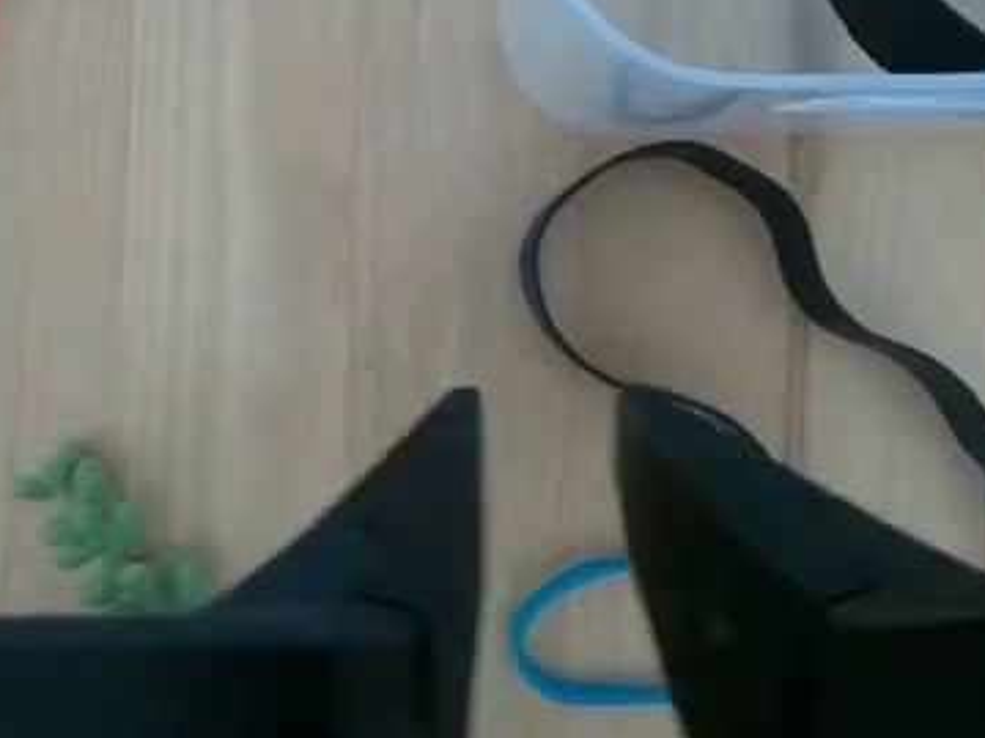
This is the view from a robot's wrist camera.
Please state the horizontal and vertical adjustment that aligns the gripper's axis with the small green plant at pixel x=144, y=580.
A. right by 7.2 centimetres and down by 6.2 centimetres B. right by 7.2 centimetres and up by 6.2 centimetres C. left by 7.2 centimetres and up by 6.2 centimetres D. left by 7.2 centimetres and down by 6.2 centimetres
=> D.
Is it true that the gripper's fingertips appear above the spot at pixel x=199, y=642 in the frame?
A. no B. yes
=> B.
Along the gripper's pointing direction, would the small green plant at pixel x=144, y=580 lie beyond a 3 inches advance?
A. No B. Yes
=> A.
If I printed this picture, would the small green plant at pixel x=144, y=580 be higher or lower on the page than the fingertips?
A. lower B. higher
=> A.
